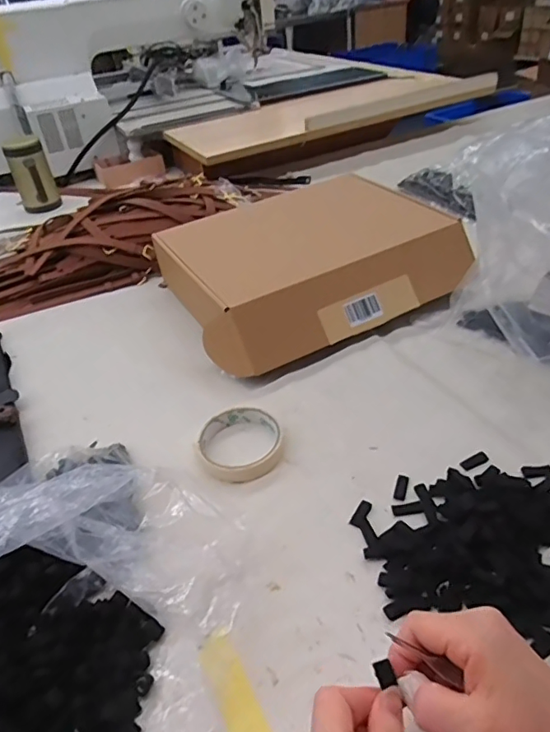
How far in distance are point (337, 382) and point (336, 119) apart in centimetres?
97.3

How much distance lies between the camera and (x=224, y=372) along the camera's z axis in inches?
24.72

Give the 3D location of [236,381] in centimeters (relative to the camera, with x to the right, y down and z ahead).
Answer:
(-4.5, 1.8, 60.9)

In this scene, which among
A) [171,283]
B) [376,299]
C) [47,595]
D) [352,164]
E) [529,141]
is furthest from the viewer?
[352,164]

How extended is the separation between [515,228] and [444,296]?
160 millimetres

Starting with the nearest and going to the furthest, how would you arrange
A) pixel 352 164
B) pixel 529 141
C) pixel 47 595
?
pixel 47 595 < pixel 529 141 < pixel 352 164

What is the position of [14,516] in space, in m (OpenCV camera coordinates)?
(-0.160, 0.092, 0.316)

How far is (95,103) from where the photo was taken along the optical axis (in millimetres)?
1311

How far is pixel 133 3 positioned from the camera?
4.757 ft

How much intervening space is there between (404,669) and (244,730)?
12.4 centimetres

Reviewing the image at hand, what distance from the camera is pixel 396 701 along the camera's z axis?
27.0 centimetres

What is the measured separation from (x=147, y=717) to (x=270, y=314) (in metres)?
0.400

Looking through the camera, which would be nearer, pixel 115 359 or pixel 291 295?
pixel 291 295

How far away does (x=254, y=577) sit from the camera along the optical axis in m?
0.361

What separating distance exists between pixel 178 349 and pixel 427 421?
0.338 metres

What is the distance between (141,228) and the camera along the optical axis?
0.833 metres

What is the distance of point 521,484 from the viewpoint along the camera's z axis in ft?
1.447

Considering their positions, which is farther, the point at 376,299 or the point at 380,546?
the point at 376,299

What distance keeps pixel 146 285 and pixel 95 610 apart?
1.745ft

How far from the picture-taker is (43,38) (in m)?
1.356

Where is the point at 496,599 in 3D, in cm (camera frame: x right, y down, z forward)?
(15.9, 16.8, 37.0)

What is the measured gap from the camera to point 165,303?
76.4 cm

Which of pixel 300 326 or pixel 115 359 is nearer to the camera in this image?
pixel 300 326
